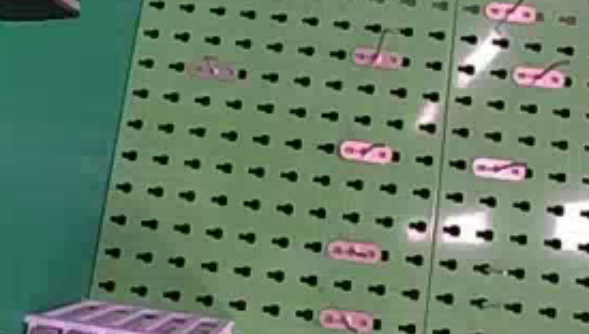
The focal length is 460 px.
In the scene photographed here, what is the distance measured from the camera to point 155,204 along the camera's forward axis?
70.4 cm

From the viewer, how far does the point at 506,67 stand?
71.7 centimetres

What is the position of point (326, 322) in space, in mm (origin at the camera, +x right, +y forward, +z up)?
(47, 671, -227)

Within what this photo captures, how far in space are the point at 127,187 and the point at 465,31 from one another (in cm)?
58.7

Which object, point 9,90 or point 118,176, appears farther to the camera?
point 118,176

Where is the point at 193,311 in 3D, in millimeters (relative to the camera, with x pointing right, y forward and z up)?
(-149, 680, -215)

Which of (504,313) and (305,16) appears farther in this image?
(305,16)

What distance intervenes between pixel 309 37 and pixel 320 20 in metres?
0.03

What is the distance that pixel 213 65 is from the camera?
28.83 inches

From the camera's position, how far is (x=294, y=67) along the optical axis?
2.387ft

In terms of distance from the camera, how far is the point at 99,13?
0.62m

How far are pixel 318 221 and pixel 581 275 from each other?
393 mm

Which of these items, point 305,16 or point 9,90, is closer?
point 9,90

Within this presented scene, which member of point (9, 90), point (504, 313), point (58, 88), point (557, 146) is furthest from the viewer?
point (557, 146)

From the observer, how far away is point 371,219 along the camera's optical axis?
27.17 inches

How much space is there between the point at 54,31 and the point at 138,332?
0.36m

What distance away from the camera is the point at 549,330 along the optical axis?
660 millimetres

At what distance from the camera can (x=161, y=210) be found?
702mm

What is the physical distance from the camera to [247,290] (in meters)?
0.68

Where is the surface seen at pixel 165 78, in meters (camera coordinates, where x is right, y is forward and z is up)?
(-0.202, 0.732, 0.140)

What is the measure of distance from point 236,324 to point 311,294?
0.12 metres

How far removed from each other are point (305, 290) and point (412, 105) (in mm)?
323

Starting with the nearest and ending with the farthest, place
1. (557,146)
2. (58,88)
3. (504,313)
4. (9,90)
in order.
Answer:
(9,90) < (58,88) < (504,313) < (557,146)
